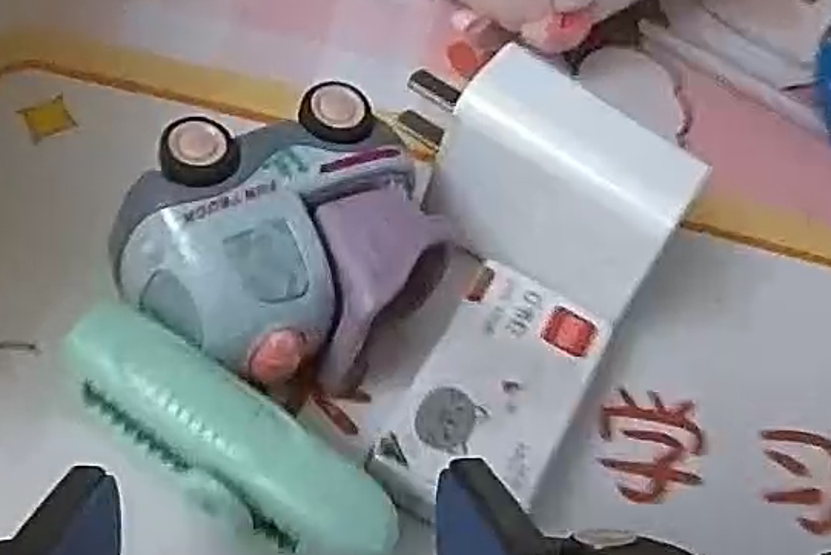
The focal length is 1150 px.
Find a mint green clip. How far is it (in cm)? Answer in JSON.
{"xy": [229, 443], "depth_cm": 19.4}
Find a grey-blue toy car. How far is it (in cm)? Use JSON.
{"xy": [246, 243], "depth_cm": 20.5}
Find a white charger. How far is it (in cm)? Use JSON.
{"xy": [553, 172], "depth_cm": 22.6}
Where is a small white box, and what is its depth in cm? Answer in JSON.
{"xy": [499, 382], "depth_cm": 22.0}
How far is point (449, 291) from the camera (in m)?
0.241
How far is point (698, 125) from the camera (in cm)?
30.1
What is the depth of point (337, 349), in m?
0.212
